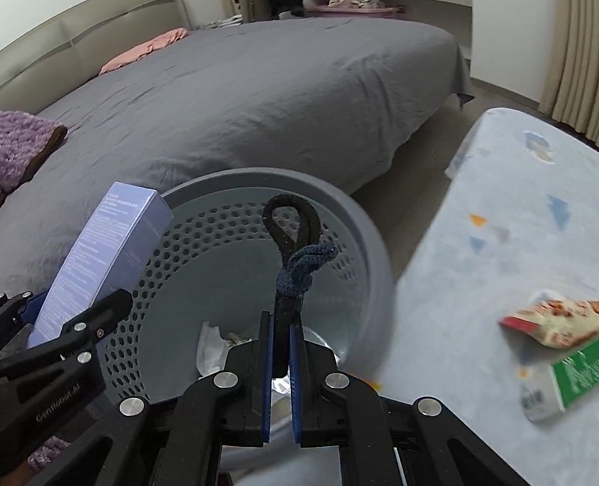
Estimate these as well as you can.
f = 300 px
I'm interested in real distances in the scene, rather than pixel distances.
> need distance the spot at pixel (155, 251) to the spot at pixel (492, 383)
Approximately 33.1 centimetres.
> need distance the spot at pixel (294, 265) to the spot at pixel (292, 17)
Approximately 209.4 centimetres.
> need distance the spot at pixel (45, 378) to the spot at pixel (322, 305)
Approximately 31.2 centimetres.
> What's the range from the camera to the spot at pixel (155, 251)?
Approximately 29.8 centimetres.
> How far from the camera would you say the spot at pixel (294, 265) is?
Approximately 10.9 centimetres.
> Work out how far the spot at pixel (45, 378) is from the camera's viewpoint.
Approximately 7.7 centimetres.
